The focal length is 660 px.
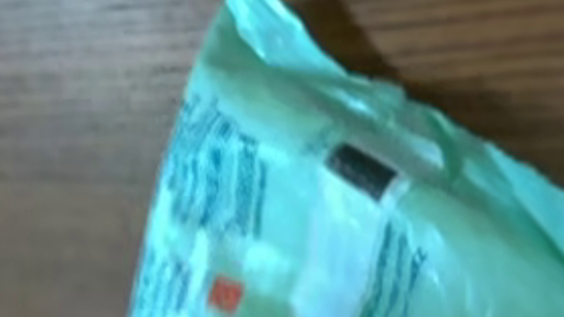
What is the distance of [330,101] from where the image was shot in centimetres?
10.2

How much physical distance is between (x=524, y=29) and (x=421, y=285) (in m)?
0.05

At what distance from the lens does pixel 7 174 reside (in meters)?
0.16

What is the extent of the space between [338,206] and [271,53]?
29 mm

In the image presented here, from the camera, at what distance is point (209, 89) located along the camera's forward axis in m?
0.11

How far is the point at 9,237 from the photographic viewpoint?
0.530 ft

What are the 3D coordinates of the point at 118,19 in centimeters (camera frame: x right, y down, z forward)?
(-3.4, -2.9, 14.0)

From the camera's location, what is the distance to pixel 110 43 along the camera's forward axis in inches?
5.57

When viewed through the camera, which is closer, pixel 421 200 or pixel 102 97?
pixel 421 200

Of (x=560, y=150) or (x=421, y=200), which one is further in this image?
(x=560, y=150)

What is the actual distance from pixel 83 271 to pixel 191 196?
6.2cm

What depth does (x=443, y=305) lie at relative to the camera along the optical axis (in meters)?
0.09

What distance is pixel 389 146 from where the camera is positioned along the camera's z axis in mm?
96

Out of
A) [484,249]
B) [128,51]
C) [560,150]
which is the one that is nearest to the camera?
[484,249]

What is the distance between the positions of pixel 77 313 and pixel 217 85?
82 millimetres

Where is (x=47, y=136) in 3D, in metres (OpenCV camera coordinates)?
(-0.053, -0.005, 0.152)

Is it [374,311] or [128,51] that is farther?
[128,51]

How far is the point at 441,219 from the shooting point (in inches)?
3.53

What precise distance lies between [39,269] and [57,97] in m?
0.04

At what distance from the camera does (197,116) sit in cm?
10.7

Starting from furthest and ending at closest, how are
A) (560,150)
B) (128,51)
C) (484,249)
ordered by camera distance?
(128,51) → (560,150) → (484,249)

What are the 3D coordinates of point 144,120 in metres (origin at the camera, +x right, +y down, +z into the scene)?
(-0.029, -0.008, 0.142)

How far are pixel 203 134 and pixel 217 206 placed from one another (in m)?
0.01
